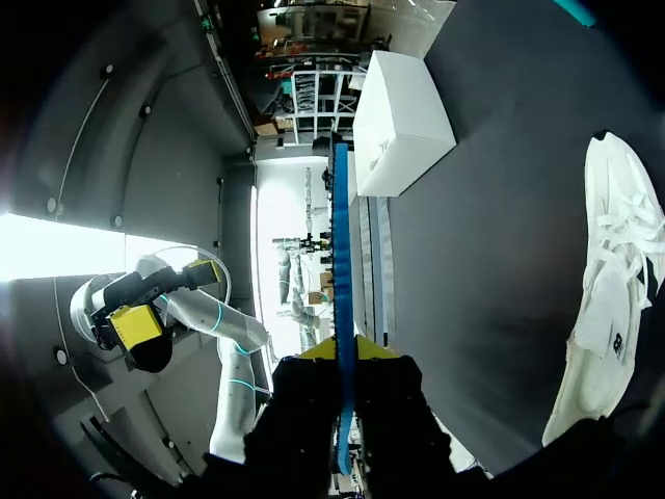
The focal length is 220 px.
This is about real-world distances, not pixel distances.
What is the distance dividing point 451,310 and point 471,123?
1.305 ft

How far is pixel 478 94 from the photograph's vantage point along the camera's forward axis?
10.23 inches

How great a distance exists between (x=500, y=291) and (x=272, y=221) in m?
4.782

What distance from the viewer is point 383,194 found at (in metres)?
0.713

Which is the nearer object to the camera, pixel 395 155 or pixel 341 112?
pixel 395 155

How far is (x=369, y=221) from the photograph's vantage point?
1.211m

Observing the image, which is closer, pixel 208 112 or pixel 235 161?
pixel 208 112

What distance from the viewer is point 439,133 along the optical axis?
360 millimetres

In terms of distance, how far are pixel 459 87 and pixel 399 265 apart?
0.601m

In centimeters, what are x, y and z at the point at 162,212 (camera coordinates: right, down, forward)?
(-277.6, -64.4, 234.2)

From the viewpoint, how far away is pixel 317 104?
3.074 m

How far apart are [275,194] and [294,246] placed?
349.2 cm

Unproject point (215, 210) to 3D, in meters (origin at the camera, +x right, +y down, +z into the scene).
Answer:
(-2.931, -0.999, 4.122)

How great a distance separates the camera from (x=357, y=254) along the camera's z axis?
61.51 inches

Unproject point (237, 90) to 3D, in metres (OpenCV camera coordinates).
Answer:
(-2.085, -3.105, 2.839)

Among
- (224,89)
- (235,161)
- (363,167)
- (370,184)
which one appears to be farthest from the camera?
(235,161)

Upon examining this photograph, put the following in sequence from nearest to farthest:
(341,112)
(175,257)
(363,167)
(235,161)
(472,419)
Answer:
(472,419) → (363,167) → (175,257) → (341,112) → (235,161)

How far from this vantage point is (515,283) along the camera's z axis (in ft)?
0.844

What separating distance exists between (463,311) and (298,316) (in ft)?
4.125

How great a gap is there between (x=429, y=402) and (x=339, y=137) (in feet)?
11.880

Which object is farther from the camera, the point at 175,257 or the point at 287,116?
the point at 287,116

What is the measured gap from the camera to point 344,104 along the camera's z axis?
11.453 ft

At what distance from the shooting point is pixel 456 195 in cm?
40.3
